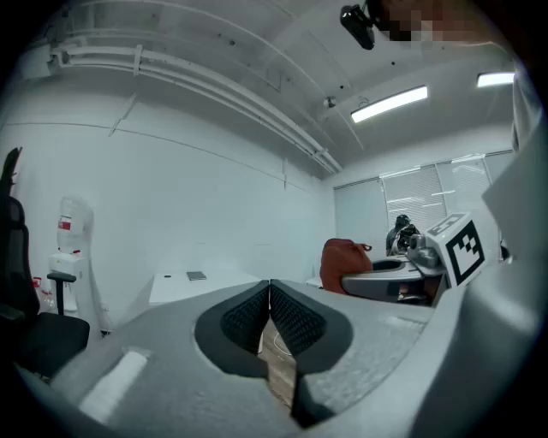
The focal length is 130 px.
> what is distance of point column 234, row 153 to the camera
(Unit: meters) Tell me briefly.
That's 1.65 metres.
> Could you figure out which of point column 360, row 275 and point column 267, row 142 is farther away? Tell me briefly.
Point column 267, row 142 is the farther one.
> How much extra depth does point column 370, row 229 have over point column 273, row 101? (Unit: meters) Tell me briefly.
by 0.33 metres
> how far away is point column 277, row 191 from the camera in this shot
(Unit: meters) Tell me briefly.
I'd say 2.11 metres.
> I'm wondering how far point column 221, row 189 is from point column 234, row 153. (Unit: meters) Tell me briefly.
That's roughly 0.59 metres.
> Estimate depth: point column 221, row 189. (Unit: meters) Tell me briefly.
1.48 metres.
